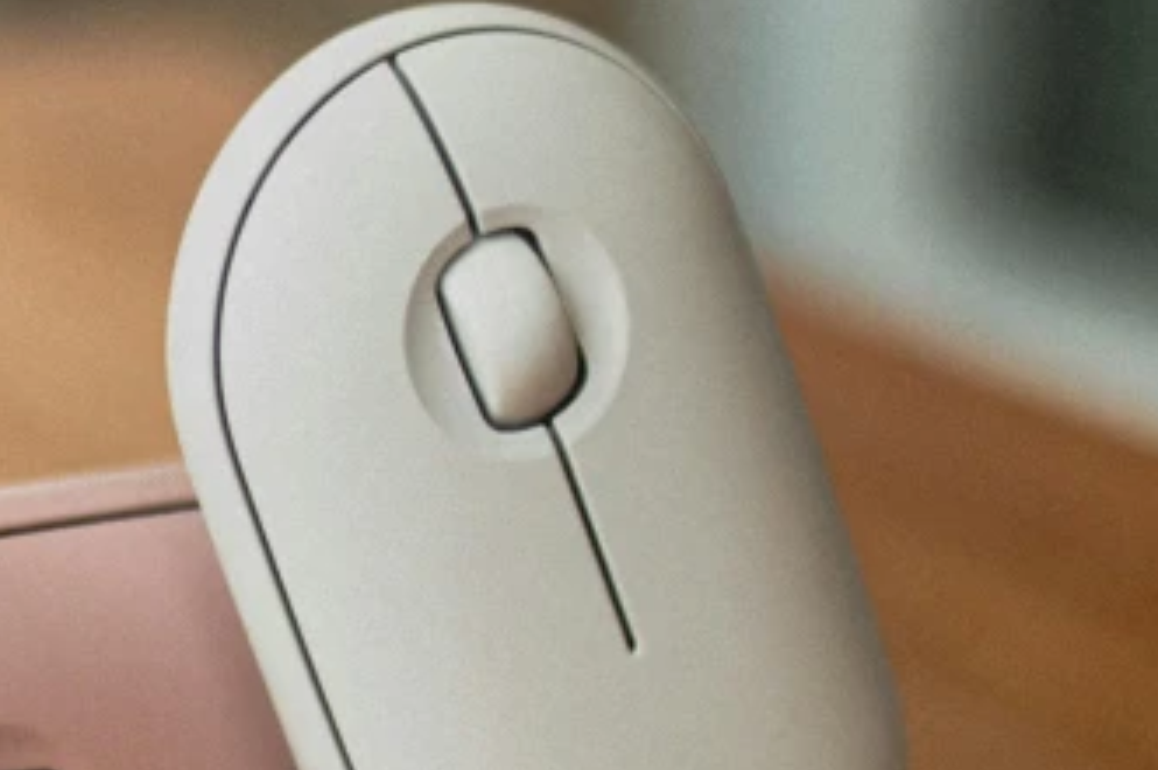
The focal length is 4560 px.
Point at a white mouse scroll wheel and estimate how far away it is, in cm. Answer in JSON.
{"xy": [512, 330], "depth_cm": 43.0}
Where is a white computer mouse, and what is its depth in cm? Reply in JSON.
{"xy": [537, 551], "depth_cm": 43.3}
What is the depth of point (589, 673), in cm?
43.5
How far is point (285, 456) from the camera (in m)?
0.427
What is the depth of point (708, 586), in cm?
43.9
